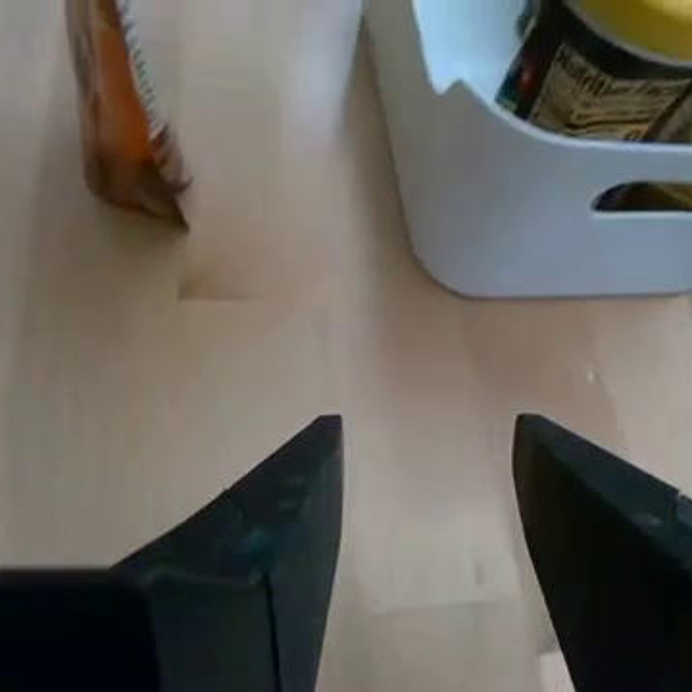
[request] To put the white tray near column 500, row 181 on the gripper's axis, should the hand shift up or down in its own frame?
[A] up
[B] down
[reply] A
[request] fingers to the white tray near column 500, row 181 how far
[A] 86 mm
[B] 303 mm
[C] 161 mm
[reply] A
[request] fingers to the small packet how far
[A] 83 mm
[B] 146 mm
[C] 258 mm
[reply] B
